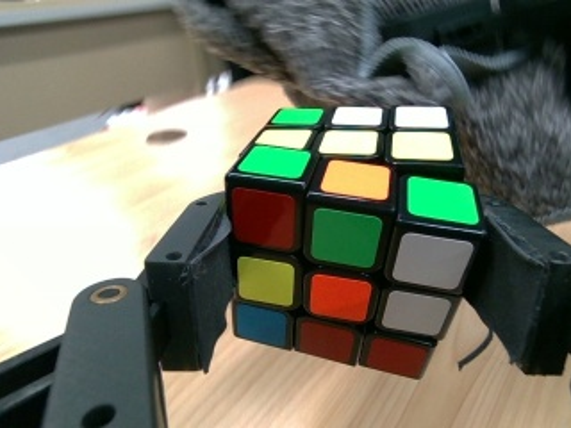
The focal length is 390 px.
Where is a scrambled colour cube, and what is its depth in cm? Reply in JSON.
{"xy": [348, 236], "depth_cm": 8.5}
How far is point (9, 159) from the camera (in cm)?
135.1
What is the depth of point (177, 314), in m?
0.074
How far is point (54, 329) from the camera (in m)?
0.224
